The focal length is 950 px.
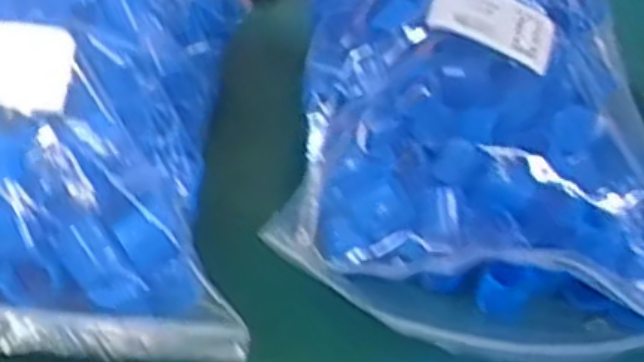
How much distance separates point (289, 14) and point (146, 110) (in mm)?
296

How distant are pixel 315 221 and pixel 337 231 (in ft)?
0.051

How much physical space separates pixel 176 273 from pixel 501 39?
0.843 ft

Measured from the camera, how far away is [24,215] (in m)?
0.488

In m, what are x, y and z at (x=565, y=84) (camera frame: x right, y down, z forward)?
(0.154, -0.061, 0.626)

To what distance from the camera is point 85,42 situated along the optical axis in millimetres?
537

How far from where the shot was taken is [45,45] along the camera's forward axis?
0.514 meters

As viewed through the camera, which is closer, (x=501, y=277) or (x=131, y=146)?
(x=131, y=146)

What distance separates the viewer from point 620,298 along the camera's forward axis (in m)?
0.586

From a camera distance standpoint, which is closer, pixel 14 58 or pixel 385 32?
pixel 14 58

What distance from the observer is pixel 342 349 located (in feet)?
1.831

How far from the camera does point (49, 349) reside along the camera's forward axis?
483 mm

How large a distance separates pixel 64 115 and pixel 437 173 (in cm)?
23.9

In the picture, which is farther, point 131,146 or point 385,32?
point 385,32

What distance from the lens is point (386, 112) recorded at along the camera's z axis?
24.01 inches

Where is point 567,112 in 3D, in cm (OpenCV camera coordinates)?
(15.5, -4.3, 62.5)

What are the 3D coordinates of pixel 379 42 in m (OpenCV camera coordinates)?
(0.036, -0.088, 0.615)

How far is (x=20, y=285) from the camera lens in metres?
0.487

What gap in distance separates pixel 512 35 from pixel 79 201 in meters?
0.291

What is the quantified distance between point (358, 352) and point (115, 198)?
170mm

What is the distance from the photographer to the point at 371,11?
25.03 inches
